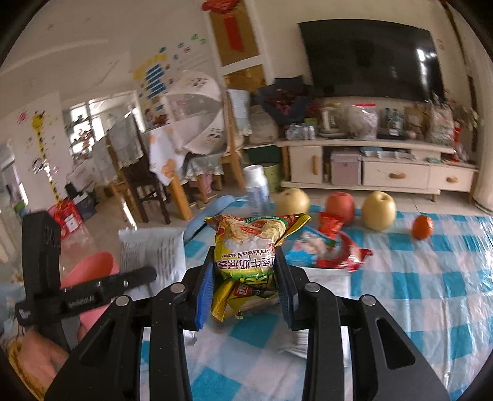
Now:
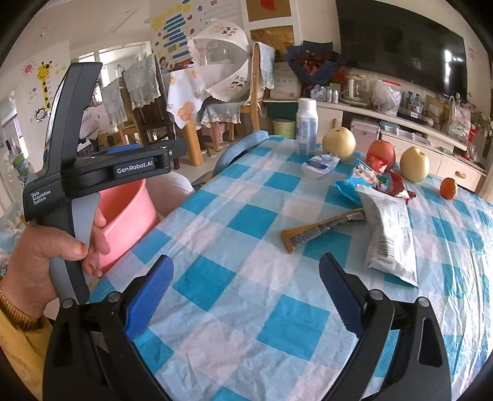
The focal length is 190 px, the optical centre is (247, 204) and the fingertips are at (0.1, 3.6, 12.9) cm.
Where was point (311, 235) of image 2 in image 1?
[235, 321]
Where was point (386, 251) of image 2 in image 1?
[297, 341]
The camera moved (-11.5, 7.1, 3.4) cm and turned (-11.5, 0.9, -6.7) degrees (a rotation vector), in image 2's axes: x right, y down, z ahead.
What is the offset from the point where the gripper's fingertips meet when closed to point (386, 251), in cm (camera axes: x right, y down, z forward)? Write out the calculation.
Match in image 1: (297, 341)
Lens distortion: too large to triangulate
Depth ≈ 16.3 cm
Right of the camera ≈ 15.2 cm
Down from the camera ≈ 5.2 cm
Offset = (right, down, depth) − fingertips = (15.2, 5.2, 16.3) − (0.1, 3.6, 12.9) = (15.1, 1.6, 3.4) cm
Between the fingers? no
